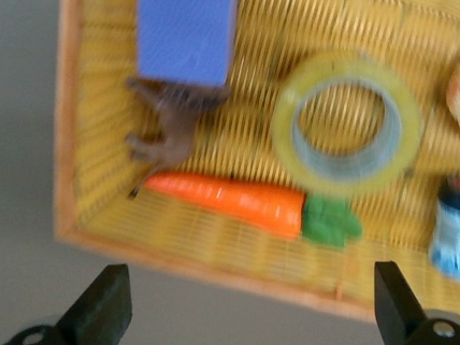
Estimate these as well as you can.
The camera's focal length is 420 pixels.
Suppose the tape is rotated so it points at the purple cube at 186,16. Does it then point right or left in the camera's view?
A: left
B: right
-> A
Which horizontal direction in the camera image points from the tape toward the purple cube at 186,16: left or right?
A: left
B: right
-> A
